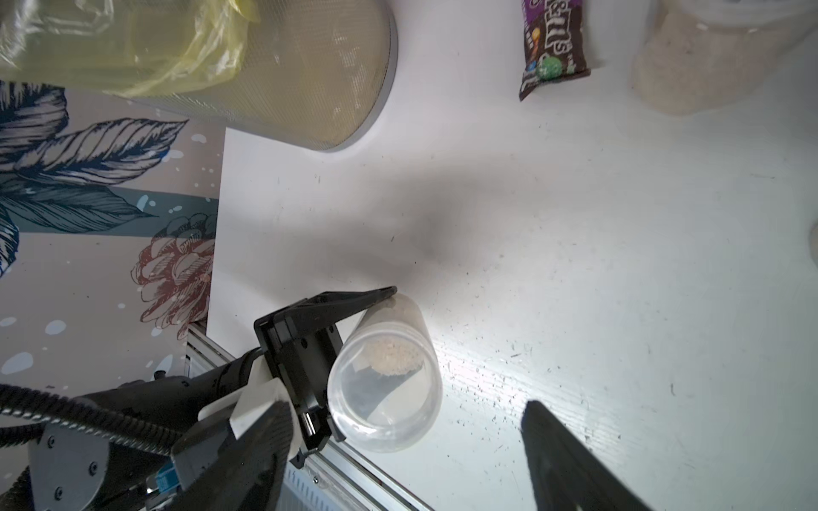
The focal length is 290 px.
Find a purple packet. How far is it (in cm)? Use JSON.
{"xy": [555, 57], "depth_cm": 25.2}
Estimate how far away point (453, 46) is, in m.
0.326
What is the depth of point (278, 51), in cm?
25.0
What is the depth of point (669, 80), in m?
0.212
